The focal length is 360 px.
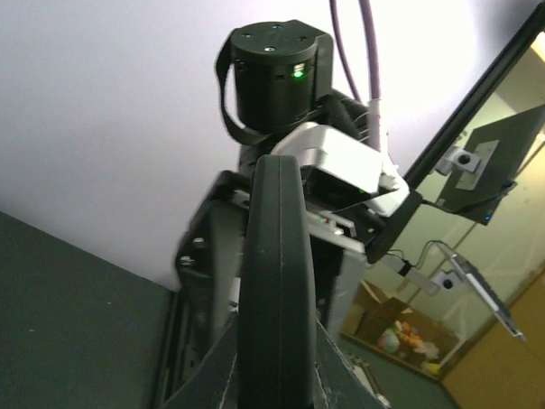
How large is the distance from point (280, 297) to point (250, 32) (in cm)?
23.0

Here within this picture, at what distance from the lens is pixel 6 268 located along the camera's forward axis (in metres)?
0.532

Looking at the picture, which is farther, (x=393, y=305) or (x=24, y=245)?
(x=393, y=305)

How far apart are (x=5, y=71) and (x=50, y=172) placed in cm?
18.4

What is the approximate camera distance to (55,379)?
43.1cm

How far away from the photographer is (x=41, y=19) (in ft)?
1.952

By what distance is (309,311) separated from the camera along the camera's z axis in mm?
64

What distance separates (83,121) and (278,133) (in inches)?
21.47

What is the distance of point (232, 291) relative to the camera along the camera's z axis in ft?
0.584

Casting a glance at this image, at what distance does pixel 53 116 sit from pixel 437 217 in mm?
2841

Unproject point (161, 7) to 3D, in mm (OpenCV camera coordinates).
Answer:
(-192, -342, 616)

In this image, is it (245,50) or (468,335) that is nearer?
(245,50)

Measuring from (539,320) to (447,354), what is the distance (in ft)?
2.876

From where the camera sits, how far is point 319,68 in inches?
10.08

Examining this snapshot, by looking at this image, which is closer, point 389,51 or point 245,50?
point 245,50

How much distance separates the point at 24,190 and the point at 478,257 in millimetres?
3374

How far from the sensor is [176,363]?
1.885 feet

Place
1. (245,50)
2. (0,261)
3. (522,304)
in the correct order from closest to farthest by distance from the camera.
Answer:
(245,50) → (0,261) → (522,304)

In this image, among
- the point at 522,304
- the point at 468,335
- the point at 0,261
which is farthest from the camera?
the point at 468,335

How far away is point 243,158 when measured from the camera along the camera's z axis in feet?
0.920

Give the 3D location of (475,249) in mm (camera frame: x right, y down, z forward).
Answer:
(1767, 394, 3067)

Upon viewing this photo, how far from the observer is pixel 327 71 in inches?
10.36

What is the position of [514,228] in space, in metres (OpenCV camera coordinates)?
(2.104, 0.211, 3.049)
